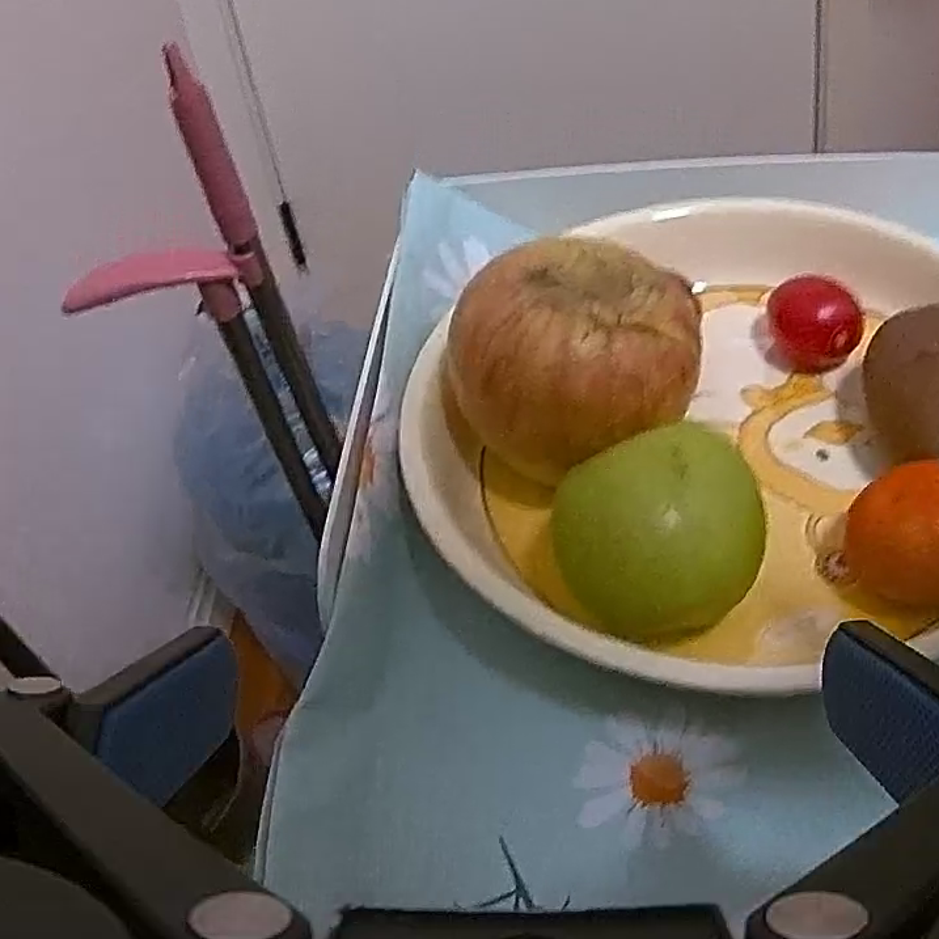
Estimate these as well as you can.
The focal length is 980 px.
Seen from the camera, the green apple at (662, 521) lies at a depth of 9 in.
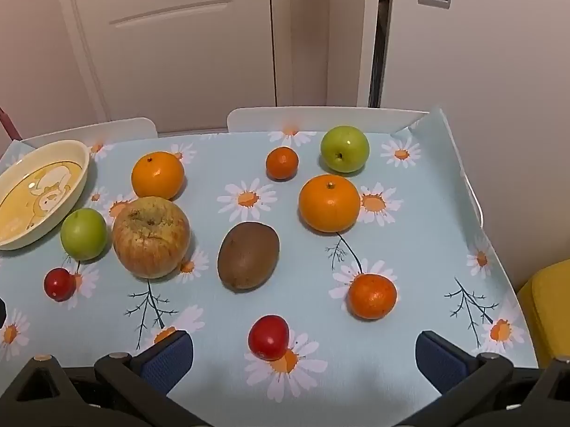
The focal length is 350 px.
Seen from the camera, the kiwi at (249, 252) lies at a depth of 11 in.
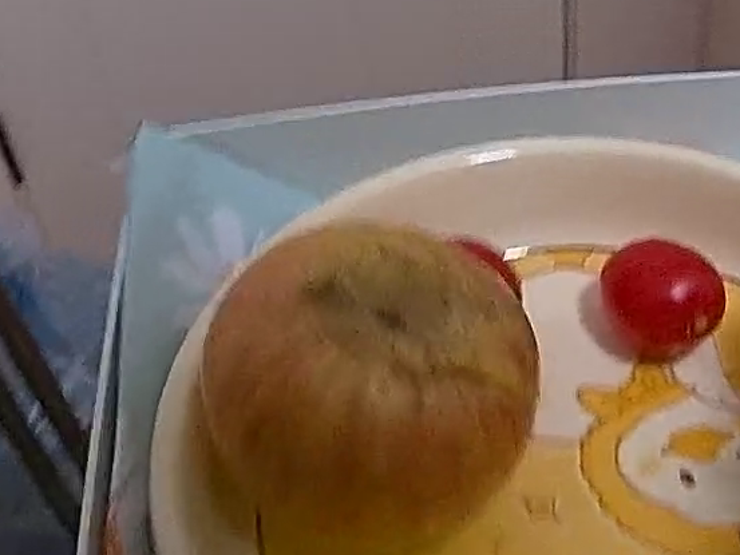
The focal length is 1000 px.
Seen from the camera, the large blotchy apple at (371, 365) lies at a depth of 7 in.
